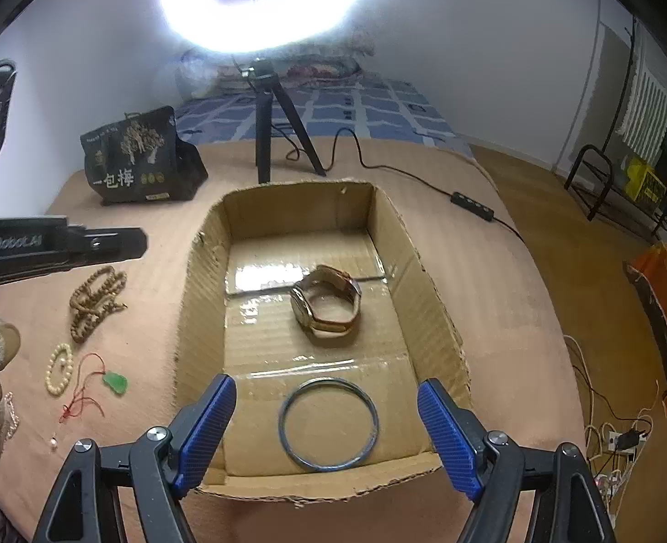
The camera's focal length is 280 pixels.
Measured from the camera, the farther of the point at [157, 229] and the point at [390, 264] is the point at [157, 229].
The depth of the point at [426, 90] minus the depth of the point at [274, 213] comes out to 986 mm.
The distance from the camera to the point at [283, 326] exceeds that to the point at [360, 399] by 42 mm.
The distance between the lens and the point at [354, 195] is 292 mm.
